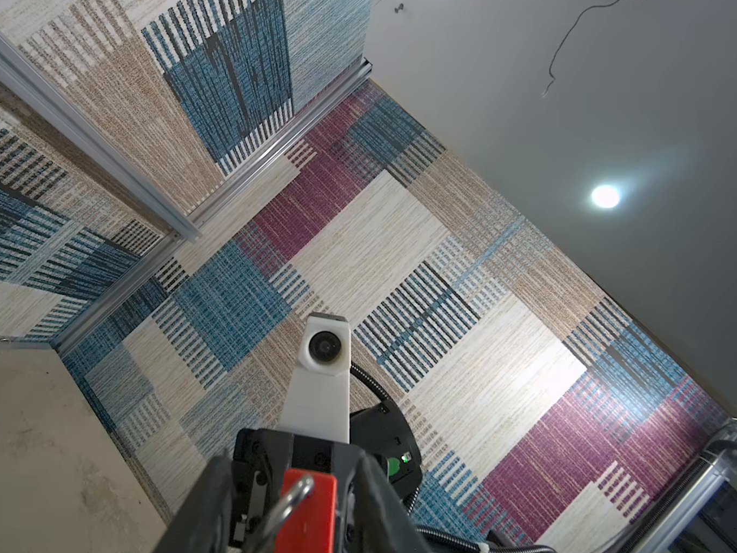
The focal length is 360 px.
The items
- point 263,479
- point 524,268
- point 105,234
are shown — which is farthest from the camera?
point 524,268

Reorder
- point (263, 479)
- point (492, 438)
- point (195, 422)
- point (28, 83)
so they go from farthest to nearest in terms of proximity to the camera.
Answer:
point (492, 438)
point (195, 422)
point (28, 83)
point (263, 479)

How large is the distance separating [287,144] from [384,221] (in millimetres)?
287

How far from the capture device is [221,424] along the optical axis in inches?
28.95

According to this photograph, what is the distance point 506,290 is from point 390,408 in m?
0.569

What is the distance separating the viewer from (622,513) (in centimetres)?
80.0

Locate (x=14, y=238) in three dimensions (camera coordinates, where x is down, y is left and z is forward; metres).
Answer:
(-0.053, 0.537, 0.456)

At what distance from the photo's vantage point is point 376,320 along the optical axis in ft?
2.619

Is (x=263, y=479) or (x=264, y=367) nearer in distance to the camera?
(x=263, y=479)

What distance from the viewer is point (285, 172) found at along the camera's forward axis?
83.8cm

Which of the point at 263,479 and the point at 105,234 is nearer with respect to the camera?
the point at 263,479

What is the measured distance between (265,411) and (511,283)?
22.65 inches

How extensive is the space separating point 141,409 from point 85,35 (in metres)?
0.671

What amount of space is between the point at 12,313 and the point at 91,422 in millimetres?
243

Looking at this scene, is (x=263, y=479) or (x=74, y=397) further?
(x=74, y=397)

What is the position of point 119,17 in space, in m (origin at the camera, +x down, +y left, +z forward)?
(-0.286, 0.291, 0.370)

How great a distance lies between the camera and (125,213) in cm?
61.0

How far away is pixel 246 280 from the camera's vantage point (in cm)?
78.7

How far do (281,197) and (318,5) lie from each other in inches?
14.07

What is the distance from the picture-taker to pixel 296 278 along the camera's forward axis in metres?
0.798

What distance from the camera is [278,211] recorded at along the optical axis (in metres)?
0.819

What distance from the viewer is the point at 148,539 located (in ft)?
1.879

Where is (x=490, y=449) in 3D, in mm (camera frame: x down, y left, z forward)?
(316, -226, 786)
